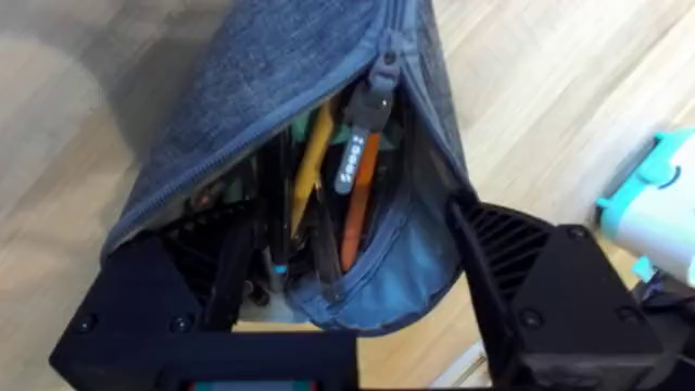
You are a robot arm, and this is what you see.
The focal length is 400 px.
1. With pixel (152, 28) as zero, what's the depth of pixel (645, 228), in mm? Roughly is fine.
151 millimeters.
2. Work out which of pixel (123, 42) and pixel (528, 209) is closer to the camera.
Pixel (123, 42).
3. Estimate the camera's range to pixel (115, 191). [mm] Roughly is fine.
212 millimeters.
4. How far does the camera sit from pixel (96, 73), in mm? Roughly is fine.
189 millimeters.
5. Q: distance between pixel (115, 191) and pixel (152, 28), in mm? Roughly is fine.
87 millimeters.
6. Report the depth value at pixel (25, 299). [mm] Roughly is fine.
214 millimeters.
